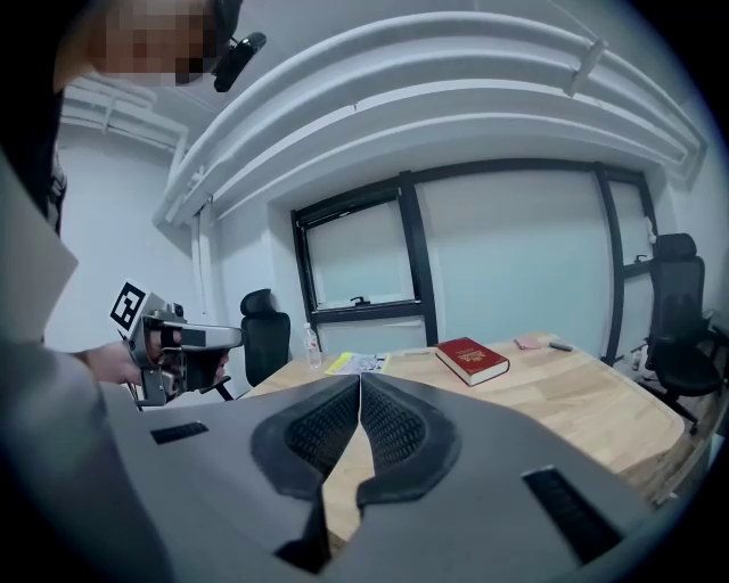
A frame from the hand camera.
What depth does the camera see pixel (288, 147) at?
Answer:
Approximately 83.3 cm.
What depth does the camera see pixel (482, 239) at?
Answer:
Approximately 98.0 cm.
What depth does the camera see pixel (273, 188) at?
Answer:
Approximately 104.2 cm.
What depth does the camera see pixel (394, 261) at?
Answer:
Approximately 117.9 cm.
